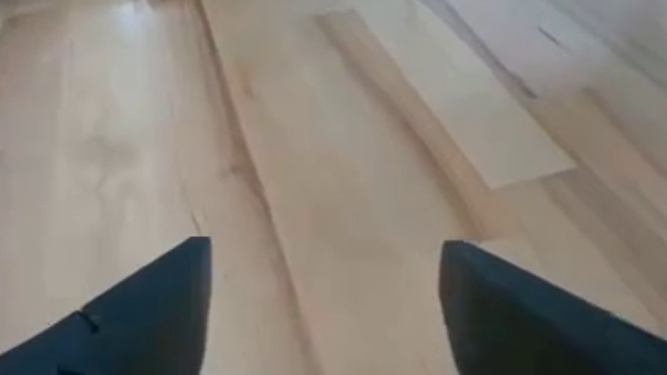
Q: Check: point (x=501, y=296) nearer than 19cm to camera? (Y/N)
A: Y.
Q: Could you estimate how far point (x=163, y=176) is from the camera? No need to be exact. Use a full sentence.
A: The z-distance from the camera to point (x=163, y=176) is 27cm.
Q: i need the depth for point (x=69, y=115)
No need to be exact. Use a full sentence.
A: Along the camera's viewing axis, point (x=69, y=115) is 31cm out.
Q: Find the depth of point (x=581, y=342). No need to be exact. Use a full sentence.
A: In camera coordinates, point (x=581, y=342) has a depth of 7cm.
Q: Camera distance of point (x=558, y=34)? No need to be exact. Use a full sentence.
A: The depth of point (x=558, y=34) is 35cm.
